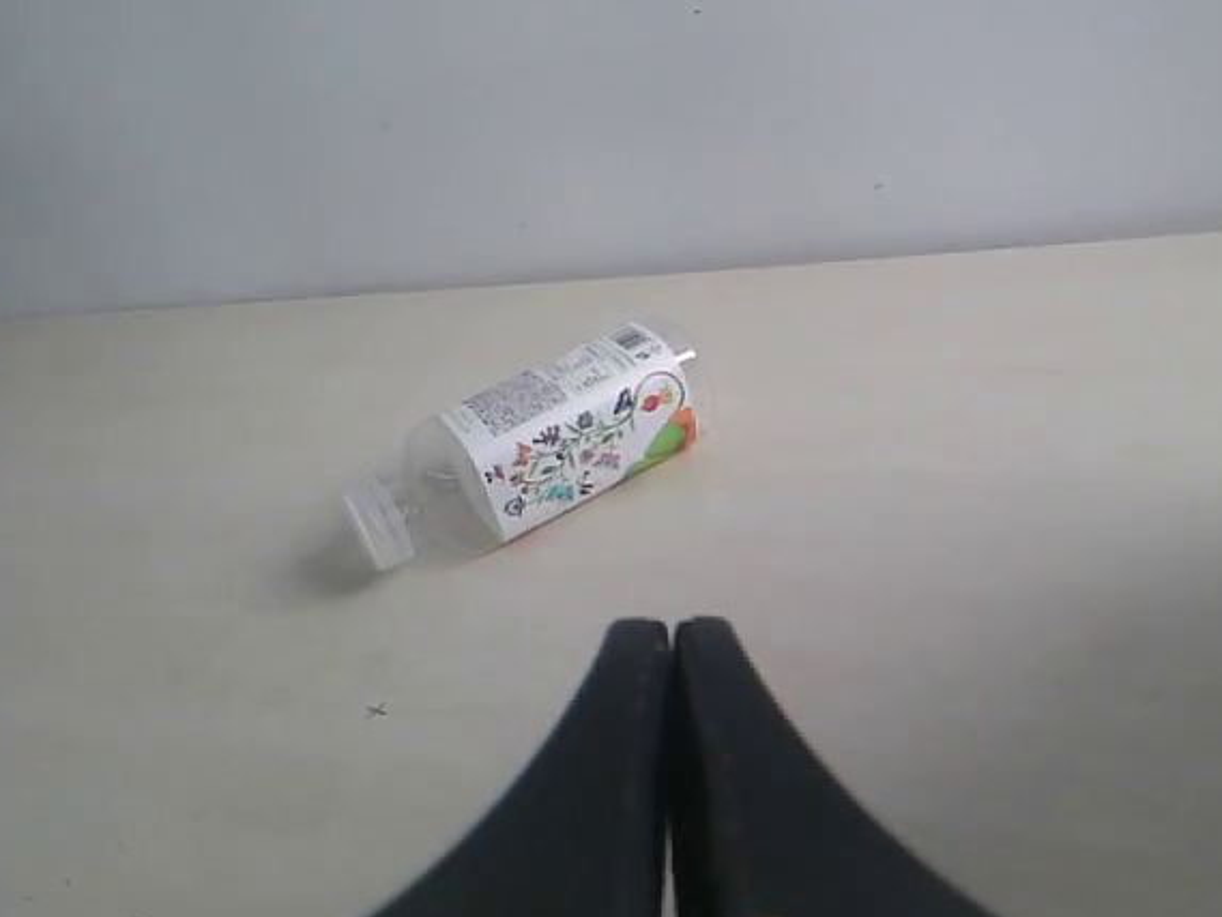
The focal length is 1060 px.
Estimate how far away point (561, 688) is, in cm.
42.8
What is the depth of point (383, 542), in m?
0.49
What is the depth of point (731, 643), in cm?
10.8
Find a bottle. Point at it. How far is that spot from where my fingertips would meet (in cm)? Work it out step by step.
Where the fingertips would meet: pixel (677, 699), depth ≈ 12.0 cm
Bottle: pixel (544, 456), depth ≈ 49.3 cm
Forward = object depth - fingertip depth = 49.3 - 12.0 = 37.3 cm
Right of the fingertips ≈ -5.7 cm
Down from the fingertips ≈ -0.9 cm
Distance = sqrt(forward^2 + right^2 + down^2) = sqrt(37.3^2 + (-5.7)^2 + (-0.9)^2) = 37.7 cm
